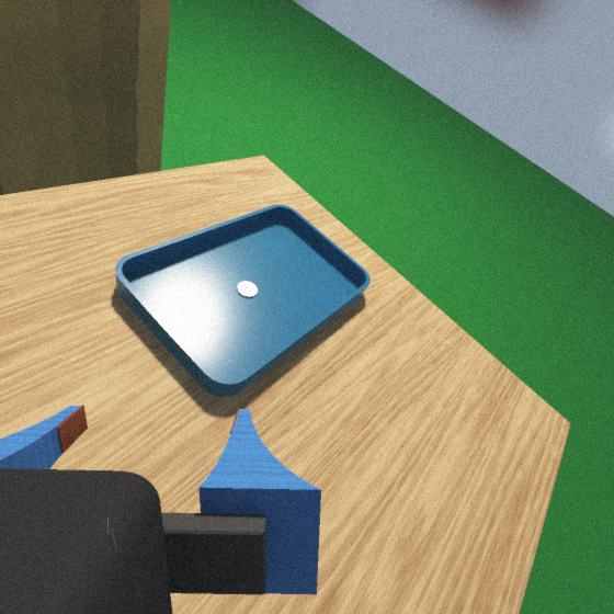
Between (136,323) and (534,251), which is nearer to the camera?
(136,323)

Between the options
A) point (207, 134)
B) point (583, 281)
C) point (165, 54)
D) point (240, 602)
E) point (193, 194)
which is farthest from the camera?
point (583, 281)

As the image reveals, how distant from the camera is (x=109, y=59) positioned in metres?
0.60

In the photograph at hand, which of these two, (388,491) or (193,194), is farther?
(193,194)

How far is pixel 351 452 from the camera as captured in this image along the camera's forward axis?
30.9 centimetres

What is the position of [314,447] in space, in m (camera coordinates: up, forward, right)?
(-0.118, 0.300, 0.006)

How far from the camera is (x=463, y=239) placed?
2.10 metres

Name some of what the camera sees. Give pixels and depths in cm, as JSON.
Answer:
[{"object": "tray", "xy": [214, 302], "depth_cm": 35.6}, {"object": "coin", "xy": [247, 288], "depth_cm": 38.0}]

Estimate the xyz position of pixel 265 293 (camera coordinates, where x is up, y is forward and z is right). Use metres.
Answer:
(0.015, 0.388, -0.045)

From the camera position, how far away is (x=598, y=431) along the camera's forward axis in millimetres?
1436

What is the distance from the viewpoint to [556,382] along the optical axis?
60.87 inches

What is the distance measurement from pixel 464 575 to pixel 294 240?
1.229ft

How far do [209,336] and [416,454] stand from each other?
219mm

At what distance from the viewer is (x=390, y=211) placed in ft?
6.60

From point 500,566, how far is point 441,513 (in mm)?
58

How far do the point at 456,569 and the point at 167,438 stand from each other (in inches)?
9.63

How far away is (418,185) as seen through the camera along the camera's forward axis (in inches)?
93.45

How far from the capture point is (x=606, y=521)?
1.17 metres
